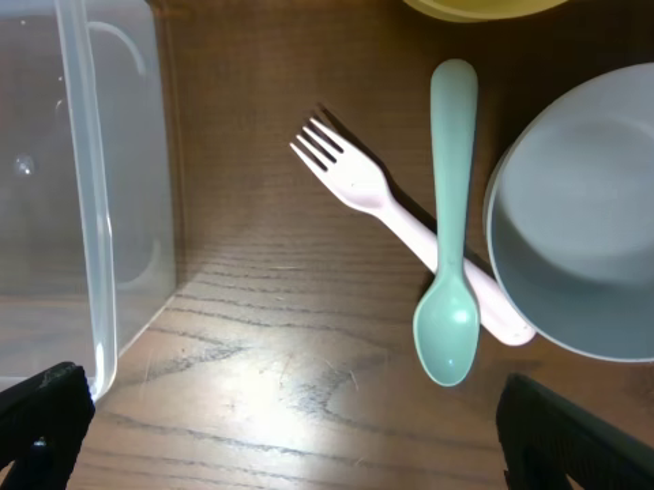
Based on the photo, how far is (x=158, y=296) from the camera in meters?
0.25

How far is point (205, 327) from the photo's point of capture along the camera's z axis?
0.832 ft

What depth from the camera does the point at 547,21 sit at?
0.713 feet

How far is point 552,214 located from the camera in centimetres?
23.4

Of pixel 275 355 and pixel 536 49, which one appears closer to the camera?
pixel 536 49

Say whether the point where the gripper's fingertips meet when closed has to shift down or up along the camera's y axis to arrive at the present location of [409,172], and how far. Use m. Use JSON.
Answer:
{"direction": "up", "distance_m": 0.072}

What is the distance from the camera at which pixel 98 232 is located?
242 mm

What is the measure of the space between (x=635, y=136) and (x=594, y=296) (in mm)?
79

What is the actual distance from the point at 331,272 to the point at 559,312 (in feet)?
0.37

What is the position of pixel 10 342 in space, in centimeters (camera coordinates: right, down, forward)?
(-19.8, 6.1, 25.8)

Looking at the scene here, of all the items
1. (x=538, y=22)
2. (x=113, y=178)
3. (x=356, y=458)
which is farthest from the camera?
(x=356, y=458)

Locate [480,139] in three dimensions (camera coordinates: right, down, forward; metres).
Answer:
(0.076, -0.053, 0.228)

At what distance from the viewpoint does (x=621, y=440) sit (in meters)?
0.07

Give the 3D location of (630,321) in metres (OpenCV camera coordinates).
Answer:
(0.141, 0.036, 0.218)

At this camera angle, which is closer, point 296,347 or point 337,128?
point 337,128

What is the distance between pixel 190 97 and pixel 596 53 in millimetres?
200

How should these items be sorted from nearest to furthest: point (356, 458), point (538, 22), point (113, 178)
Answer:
1. point (538, 22)
2. point (113, 178)
3. point (356, 458)

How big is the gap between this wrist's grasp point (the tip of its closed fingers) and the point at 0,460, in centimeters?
5.2

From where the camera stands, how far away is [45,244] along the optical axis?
0.24 meters

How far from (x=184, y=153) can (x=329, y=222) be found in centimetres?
8.7

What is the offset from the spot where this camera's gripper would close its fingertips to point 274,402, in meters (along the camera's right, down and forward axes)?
(-0.023, 0.059, 0.166)

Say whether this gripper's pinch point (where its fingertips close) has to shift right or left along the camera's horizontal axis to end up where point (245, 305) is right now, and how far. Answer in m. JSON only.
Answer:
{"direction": "left", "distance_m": 0.038}

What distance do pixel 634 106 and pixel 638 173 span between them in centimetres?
3.6

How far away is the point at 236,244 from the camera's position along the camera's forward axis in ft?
0.80

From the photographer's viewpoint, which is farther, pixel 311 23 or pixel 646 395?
pixel 646 395

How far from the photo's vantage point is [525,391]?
89 millimetres

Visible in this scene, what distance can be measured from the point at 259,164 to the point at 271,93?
37 millimetres
